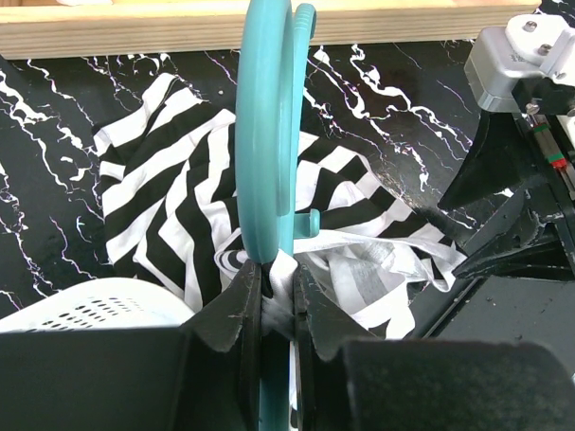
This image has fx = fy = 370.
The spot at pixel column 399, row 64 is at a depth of 0.422 m.
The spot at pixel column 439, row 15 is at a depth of 0.396 m.
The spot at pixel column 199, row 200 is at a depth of 0.306 m.
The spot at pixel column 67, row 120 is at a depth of 0.362 m.
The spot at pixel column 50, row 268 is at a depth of 0.327 m.
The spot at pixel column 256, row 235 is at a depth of 0.115 m.
